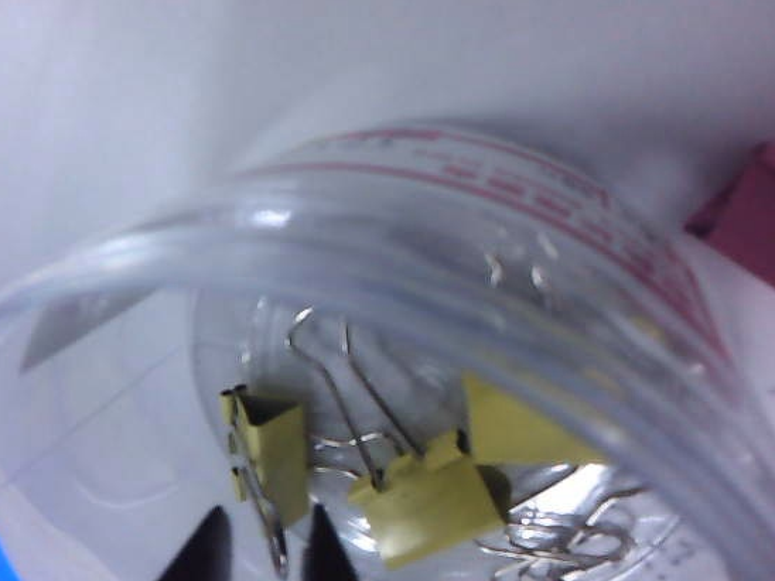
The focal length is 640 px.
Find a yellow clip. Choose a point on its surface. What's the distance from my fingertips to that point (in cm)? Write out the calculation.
Where the fingertips would meet: pixel (273, 514), depth ≈ 9.6 cm
Yellow clip: pixel (433, 505), depth ≈ 11.7 cm
Forward = object depth - fingertip depth = 11.7 - 9.6 = 2.1 cm
Right of the fingertips ≈ 2.7 cm
Down from the fingertips ≈ 0.7 cm
Distance = √(forward² + right² + down²) = √(2.1² + 2.7² + 0.7²) = 3.5 cm
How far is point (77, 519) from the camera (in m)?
0.169
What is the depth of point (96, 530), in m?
0.168
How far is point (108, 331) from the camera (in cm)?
14.4
